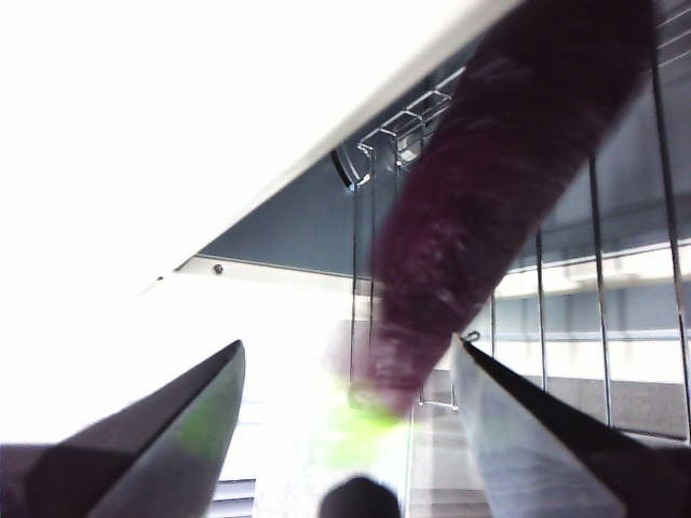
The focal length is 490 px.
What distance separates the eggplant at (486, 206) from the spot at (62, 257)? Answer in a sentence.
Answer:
From the eggplant at (486, 206) to the spot at (62, 257) it is 180 millimetres.
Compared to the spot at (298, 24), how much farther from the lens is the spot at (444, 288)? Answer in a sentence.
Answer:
With the spot at (298, 24) set to zero depth, the spot at (444, 288) sits at 69 millimetres.
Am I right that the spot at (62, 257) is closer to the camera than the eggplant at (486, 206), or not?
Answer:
No
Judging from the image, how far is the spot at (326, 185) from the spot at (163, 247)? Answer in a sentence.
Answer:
The spot at (326, 185) and the spot at (163, 247) are 139 millimetres apart.
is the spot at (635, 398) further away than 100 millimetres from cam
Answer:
Yes
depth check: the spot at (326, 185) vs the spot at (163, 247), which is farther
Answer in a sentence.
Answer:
Checking the spot at (326, 185) against the spot at (163, 247), the farther from the camera turns out to be the spot at (326, 185).
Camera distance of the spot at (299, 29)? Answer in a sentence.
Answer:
The camera's distance to the spot at (299, 29) comes out to 89 millimetres.
